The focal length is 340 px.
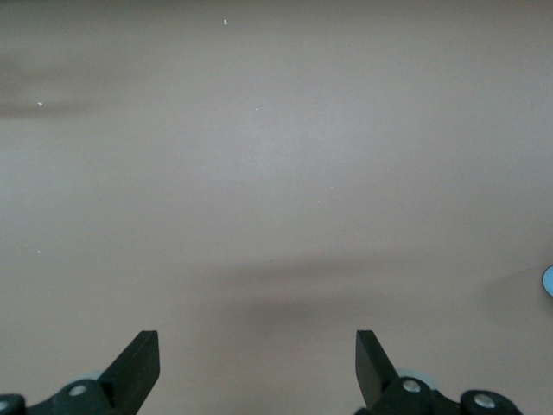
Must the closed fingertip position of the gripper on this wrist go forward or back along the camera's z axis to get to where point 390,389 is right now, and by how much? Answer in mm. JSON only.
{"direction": "back", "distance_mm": 60}

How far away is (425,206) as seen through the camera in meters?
0.540

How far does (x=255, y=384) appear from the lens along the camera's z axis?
574mm

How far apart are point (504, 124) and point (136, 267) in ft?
2.111

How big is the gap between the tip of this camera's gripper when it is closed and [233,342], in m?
0.442

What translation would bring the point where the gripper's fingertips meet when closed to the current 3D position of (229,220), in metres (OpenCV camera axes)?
(-0.072, -0.048, 0.390)

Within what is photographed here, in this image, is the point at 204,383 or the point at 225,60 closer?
the point at 225,60

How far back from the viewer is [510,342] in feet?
1.811

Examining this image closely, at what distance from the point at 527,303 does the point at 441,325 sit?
0.144 metres

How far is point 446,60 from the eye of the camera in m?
0.523

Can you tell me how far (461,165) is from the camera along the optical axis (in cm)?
53.3

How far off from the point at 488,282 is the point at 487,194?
0.145m

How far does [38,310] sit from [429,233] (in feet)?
2.228

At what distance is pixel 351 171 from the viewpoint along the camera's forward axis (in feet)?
1.775

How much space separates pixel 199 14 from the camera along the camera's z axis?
1.742ft

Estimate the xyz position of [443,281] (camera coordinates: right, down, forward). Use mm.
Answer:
(271, 116, 548)

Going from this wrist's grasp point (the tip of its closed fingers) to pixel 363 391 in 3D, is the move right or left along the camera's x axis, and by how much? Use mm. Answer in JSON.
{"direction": "right", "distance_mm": 44}

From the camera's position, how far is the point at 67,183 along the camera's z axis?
56.0 cm

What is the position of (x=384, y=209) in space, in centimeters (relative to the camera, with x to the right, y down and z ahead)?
(17.0, -0.3, 54.4)

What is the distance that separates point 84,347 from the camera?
58.1 centimetres

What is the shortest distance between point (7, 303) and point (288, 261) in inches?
19.54

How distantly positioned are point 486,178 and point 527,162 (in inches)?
2.72

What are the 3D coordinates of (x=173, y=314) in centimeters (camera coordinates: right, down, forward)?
(-18.1, 17.6, 57.0)
